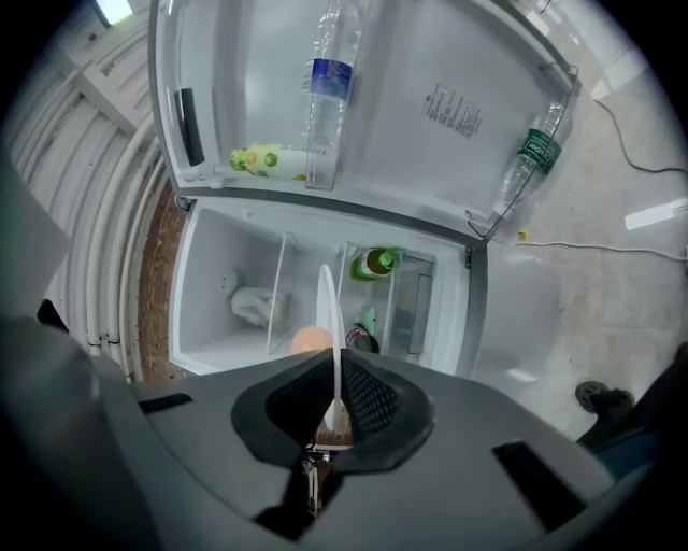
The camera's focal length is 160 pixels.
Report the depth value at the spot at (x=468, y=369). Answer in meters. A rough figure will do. 0.34 m
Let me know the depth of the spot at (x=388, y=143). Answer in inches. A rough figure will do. 8 in
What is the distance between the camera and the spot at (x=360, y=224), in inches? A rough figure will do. 15 in
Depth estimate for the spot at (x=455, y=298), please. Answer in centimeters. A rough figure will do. 41 cm
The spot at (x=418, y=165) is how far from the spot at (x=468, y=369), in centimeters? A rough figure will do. 50 cm
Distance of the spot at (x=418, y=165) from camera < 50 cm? yes
